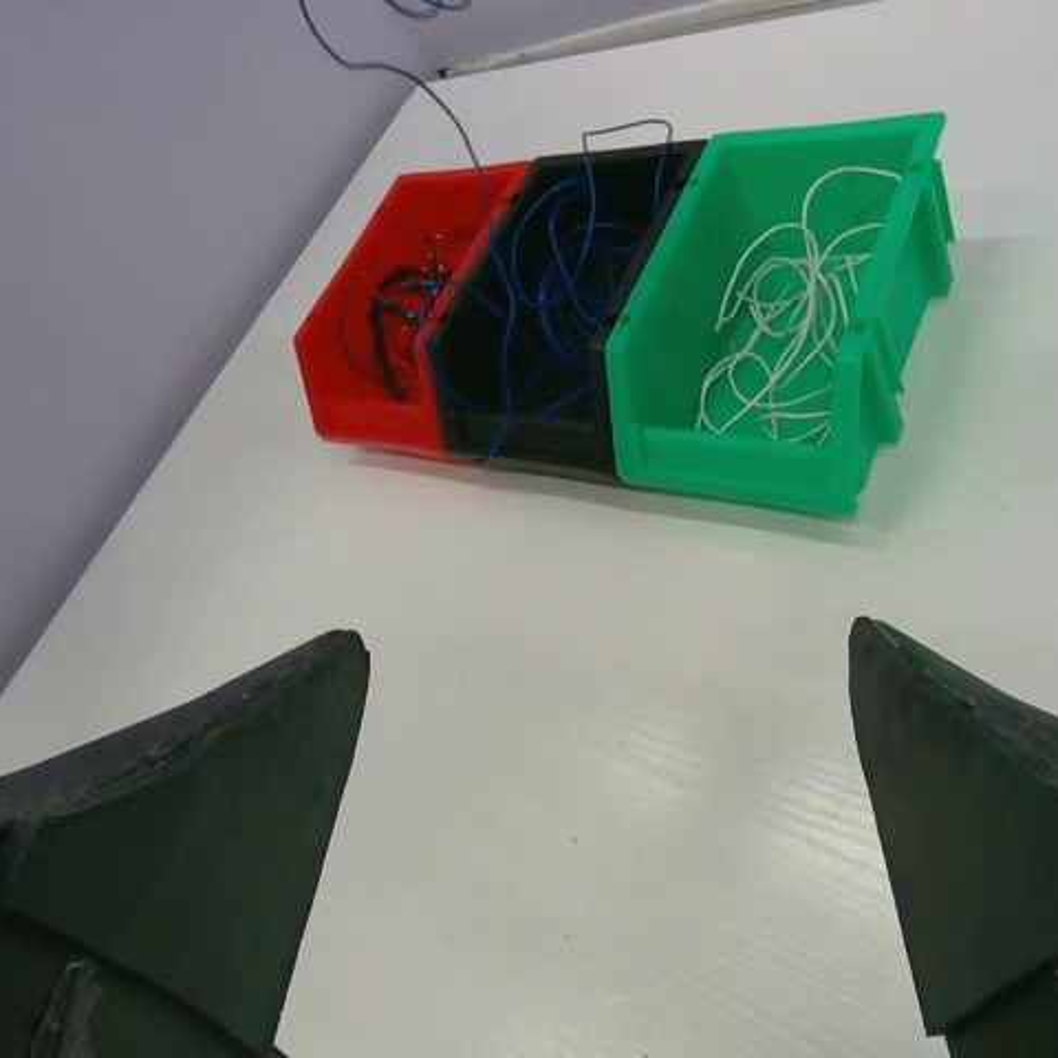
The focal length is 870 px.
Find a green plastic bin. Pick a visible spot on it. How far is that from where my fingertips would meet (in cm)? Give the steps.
Where the fingertips would meet: at (604, 647), depth ≈ 14.9 cm
Green plastic bin: at (750, 181), depth ≈ 44.6 cm
Forward = object depth − fingertip depth = 44.6 − 14.9 = 29.7 cm
Right of the fingertips ≈ 6.4 cm
Down from the fingertips ≈ -20.1 cm
Straight-line distance = √(forward² + right² + down²) = √(29.7² + 6.4² + (-20.1)²) = 36.4 cm
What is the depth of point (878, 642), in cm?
13.4
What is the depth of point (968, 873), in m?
0.10
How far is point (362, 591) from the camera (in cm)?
50.7
